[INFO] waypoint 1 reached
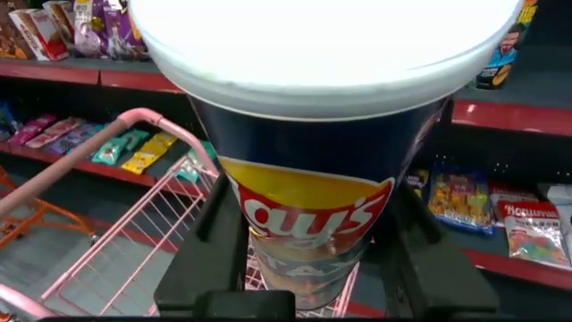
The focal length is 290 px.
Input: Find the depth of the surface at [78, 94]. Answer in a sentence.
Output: Looking through the camera, the surface at [78, 94] is about 1278mm away.
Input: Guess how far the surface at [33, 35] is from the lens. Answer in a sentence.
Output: The scene depth at the surface at [33, 35] is 867mm.
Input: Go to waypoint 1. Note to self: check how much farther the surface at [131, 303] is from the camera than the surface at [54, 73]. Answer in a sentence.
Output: The extra depth of the surface at [131, 303] over the surface at [54, 73] is 304mm.
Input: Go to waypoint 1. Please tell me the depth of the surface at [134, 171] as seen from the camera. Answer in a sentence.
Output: The camera sees the surface at [134, 171] at a depth of 1037mm.
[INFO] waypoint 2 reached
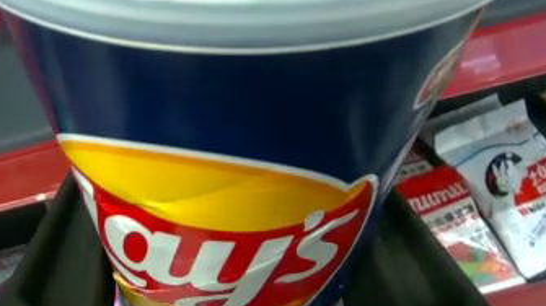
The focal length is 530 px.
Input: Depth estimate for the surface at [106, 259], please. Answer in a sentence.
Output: The distance between the lens and the surface at [106, 259] is 84mm.
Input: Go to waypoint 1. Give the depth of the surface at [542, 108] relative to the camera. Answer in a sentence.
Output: The distance between the camera and the surface at [542, 108] comes out to 468mm.
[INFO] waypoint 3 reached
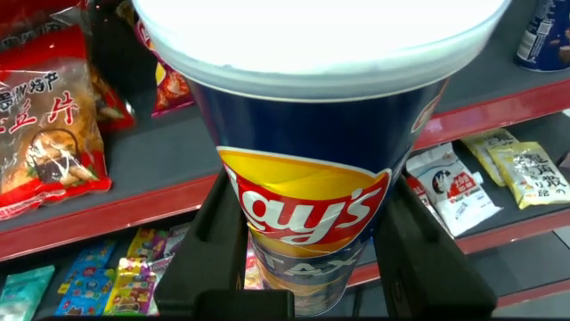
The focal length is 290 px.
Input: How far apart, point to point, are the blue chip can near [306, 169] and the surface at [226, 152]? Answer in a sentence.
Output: The Euclidean distance from the blue chip can near [306, 169] to the surface at [226, 152] measures 19mm.
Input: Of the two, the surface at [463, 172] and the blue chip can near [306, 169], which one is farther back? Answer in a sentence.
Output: Comparing the surface at [463, 172] with the blue chip can near [306, 169], the object at greater depth is the surface at [463, 172].
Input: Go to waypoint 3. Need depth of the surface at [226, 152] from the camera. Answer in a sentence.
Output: From the look of it, the surface at [226, 152] is 64mm from the camera.
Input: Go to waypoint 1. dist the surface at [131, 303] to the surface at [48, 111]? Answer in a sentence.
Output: The estimated distance from the surface at [48, 111] to the surface at [131, 303] is 1032mm.
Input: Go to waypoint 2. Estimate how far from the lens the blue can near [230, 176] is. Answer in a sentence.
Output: Measured from the camera, the blue can near [230, 176] is 58mm away.
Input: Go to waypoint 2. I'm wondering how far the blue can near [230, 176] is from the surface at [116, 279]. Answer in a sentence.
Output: As the crow flies, the surface at [116, 279] to the blue can near [230, 176] is 41mm.
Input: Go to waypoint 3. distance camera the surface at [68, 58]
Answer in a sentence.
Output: The surface at [68, 58] sits 426mm from the camera.
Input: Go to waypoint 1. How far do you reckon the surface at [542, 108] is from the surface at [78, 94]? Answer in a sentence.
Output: A straight line from the surface at [542, 108] to the surface at [78, 94] would be 1584mm long.
